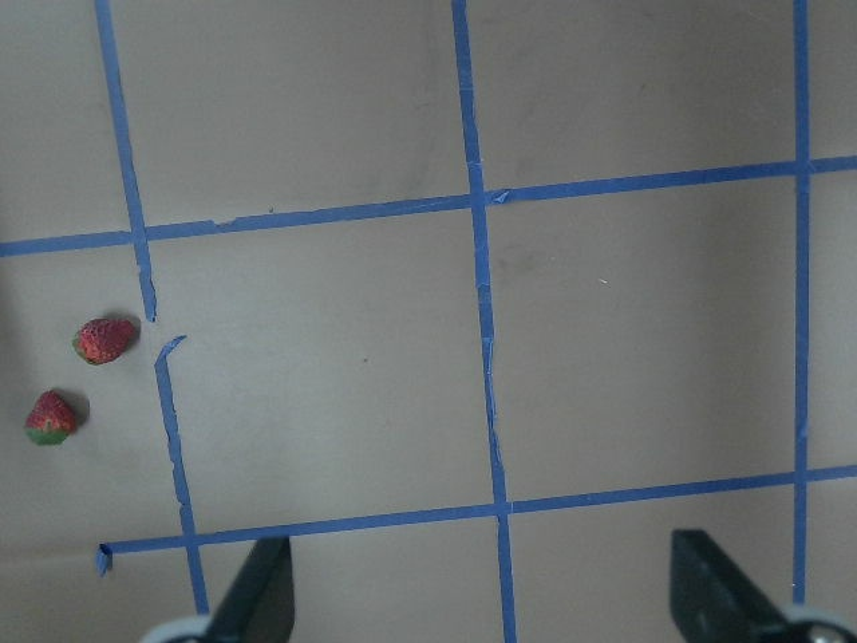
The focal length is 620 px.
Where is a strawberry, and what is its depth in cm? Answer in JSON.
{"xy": [99, 342], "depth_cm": 43.2}
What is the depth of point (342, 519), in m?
0.486
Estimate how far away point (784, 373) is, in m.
0.473
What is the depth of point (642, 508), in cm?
48.9
